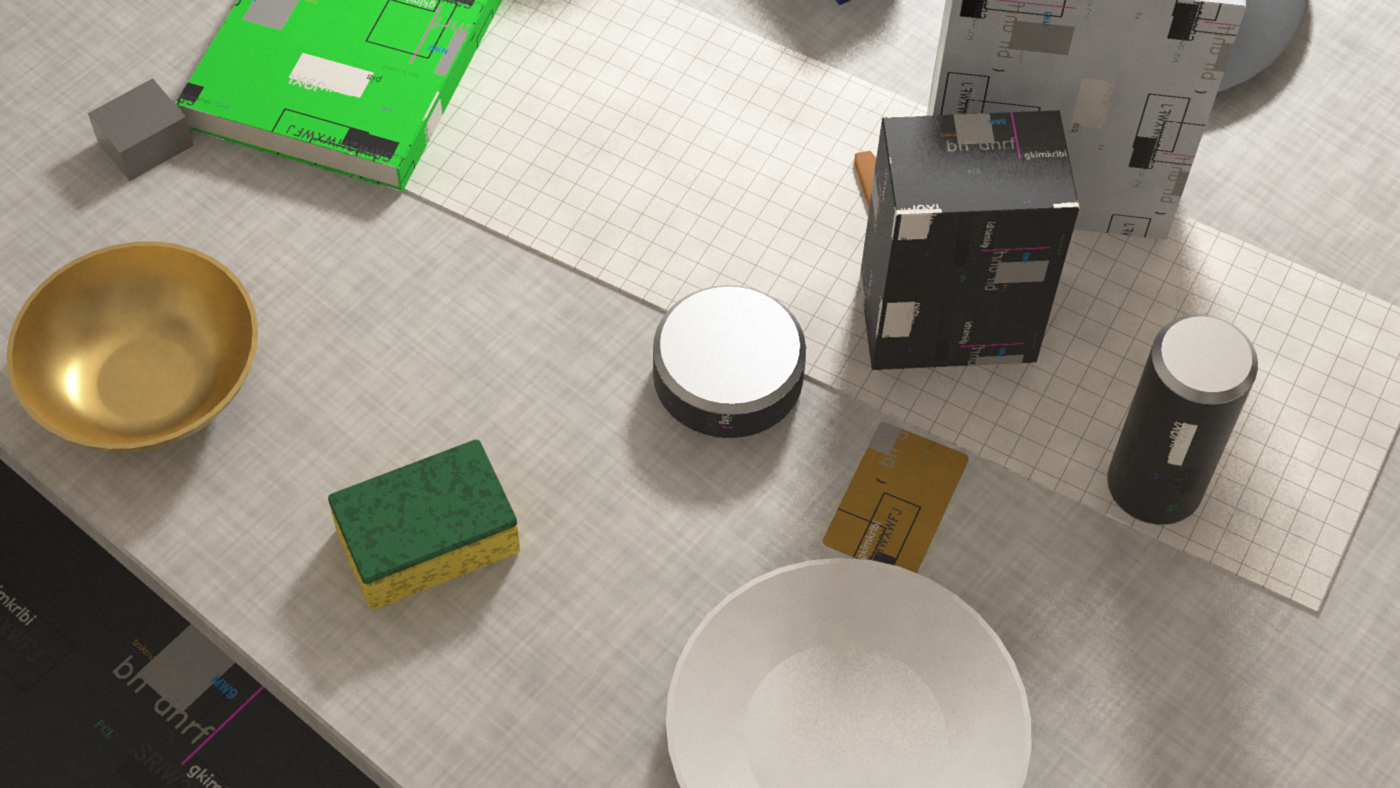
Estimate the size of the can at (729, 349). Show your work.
Physical size ≈ 8.8 cm
Edges: (729, 285), (729, 438)
Size in pixels = 438 - 285 = 153 px
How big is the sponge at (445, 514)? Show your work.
Physical size ≈ 8.8 cm
Edges: (346, 554), (503, 492)
Size in pixels = √((503 - 346)² + (554 - 492)²) = 169 px
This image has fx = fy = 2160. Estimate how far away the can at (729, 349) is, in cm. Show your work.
Depth = focal length · physical size / size in pixels = 2160 · 8.8 / 153 = 124.2 cm
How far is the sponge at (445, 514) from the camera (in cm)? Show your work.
Depth = focal length · physical size / size in pixels = 2160 · 8.8 / 169 = 112.5 cm
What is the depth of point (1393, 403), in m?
1.221
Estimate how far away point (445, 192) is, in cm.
128.8
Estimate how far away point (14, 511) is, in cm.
190.8
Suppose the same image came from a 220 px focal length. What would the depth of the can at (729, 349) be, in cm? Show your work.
Depth = focal length · physical size / size in pixels = 220 · 8.8 / 153 = 12.7 cm
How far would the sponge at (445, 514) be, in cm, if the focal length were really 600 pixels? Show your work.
Depth = focal length · physical size / size in pixels = 600 · 8.8 / 169 = 31.2 cm
